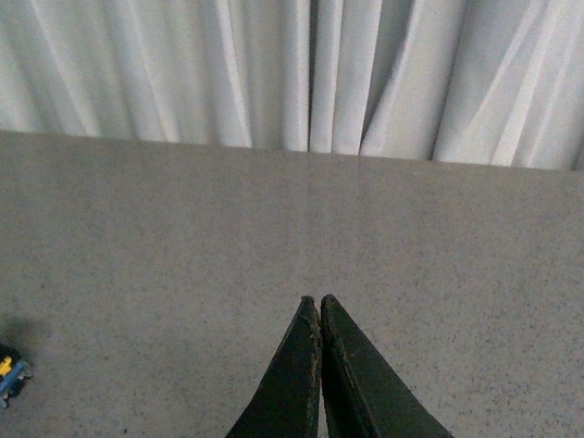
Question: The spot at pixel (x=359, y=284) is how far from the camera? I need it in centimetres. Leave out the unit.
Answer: 41.5

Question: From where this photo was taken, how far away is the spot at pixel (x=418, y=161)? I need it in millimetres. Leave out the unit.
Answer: 605

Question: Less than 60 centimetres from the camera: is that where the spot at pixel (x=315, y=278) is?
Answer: yes

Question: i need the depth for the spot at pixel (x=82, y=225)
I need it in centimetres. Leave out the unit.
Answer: 49.8

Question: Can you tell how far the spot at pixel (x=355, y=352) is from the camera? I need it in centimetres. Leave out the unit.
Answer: 7.9

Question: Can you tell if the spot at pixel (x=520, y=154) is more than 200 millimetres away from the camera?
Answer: yes

